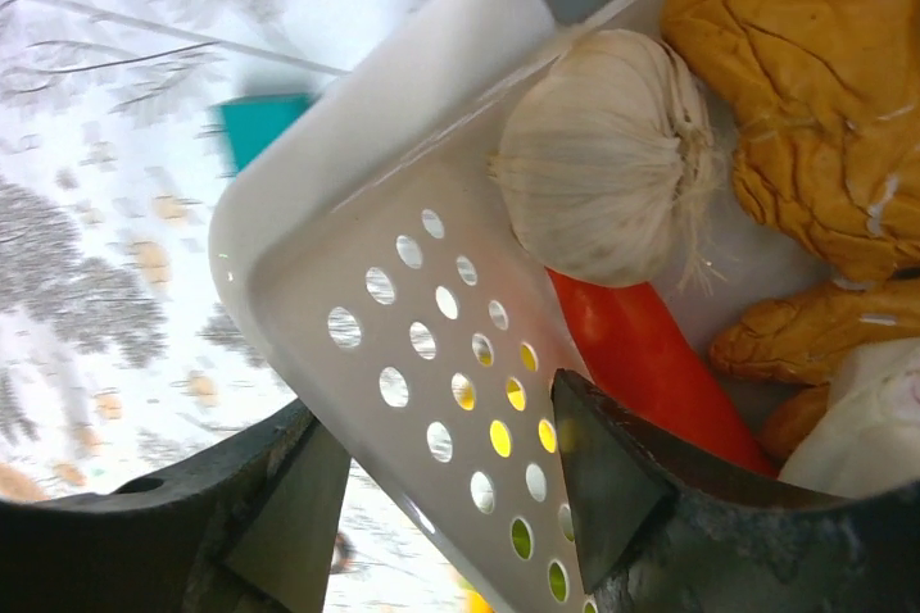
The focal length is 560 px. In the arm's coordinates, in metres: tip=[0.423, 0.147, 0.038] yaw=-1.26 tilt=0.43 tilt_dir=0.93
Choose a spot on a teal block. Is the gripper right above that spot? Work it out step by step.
Teal block: at (257, 118)
Spot straight below the gripper: (453, 379)
Gap right in the image: about -0.060 m
Gap up in the image: about 0.060 m
Image right, in the arm's axes = (cos(yaw), sin(yaw)) = (cos(-1.26), sin(-1.26)) = (0.306, -0.952)
Image up, in the arm's axes = (-sin(yaw), cos(yaw)) = (0.952, 0.306)
Move = gap right * image right + gap up * image up = -0.060 * (0.306, -0.952) + 0.060 * (0.952, 0.306) = (0.039, 0.075) m
New position = tip + move = (0.423, 0.147) + (0.039, 0.075) = (0.462, 0.222) m
Distance to move = sqrt(0.039^2 + 0.075^2) = 0.085 m
Lined up (within 0.02 m)? 0.085 >= 0.02, so no
